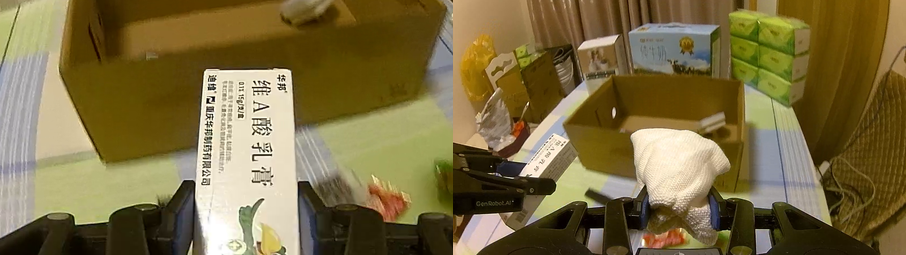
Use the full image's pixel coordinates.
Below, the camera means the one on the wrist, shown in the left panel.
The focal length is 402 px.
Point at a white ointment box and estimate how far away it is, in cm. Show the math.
Pixel: (246, 159)
Opposite edges: (195, 186), (297, 182)
Apparent span = √((297 - 195)² + (186 - 182)²) = 102 px
Physical span ≈ 3.7 cm
Depth = focal length × physical span / apparent span = 402 × 3.7 / 102 = 14.6 cm
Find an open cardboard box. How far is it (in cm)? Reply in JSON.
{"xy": [258, 45], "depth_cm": 29.6}
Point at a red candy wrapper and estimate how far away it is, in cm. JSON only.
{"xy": [387, 197], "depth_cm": 33.1}
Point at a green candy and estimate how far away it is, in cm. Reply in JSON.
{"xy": [448, 175], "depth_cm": 34.2}
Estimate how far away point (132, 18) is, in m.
0.49
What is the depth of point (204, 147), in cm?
15.1
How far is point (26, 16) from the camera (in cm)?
52.2
